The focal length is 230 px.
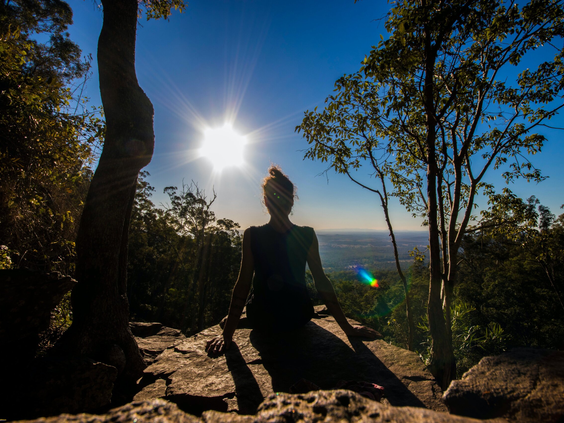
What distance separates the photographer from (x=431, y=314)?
9.97ft

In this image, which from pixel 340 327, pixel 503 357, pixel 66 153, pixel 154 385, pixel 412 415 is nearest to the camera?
pixel 412 415

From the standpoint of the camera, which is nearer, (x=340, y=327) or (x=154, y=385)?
(x=154, y=385)

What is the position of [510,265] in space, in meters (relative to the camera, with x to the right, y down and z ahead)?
(25.55, 5.99, 24.51)

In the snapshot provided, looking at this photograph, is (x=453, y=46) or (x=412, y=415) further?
(x=453, y=46)

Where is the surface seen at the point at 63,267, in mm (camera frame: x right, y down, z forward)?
(-4218, 1085, 4574)

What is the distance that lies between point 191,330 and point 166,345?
47.3ft

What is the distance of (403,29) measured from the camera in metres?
2.40

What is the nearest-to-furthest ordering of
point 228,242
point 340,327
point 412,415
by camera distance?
point 412,415 → point 340,327 → point 228,242

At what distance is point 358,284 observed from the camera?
48.9 metres

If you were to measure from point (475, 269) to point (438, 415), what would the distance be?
38.0 meters

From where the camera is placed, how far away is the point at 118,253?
10.0ft

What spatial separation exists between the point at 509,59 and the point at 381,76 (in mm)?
1954

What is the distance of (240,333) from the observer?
2582mm

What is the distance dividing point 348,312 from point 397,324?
7.19 meters

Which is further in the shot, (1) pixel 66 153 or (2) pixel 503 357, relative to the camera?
(1) pixel 66 153

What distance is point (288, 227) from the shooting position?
91.5 inches

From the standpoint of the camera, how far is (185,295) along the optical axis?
2056 cm

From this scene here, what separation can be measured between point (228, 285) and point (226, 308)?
2348 millimetres

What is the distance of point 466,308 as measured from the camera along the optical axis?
9387 mm

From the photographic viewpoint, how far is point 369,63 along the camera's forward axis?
9.52 ft

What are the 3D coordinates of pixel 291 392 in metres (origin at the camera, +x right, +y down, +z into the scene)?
(0.06, 1.11, 1.39)

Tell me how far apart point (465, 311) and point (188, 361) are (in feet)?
31.8
